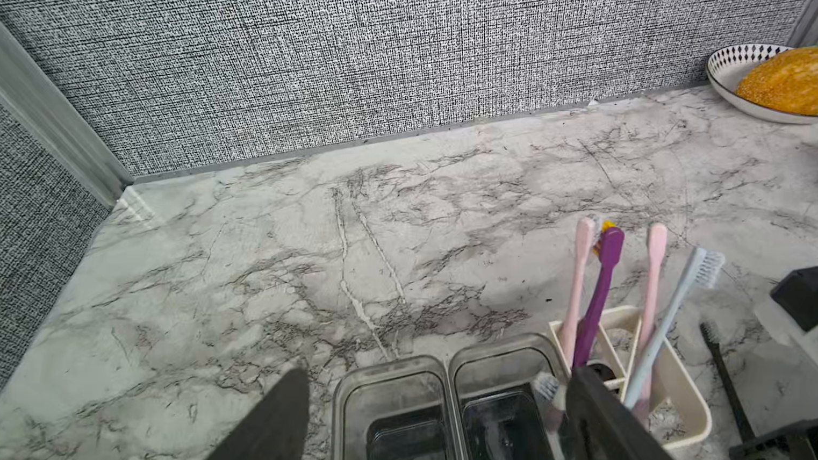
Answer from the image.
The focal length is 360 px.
[request] How far are the tips of the gripper jaws from the white holder at (691, 409)?
[reply] 220 mm
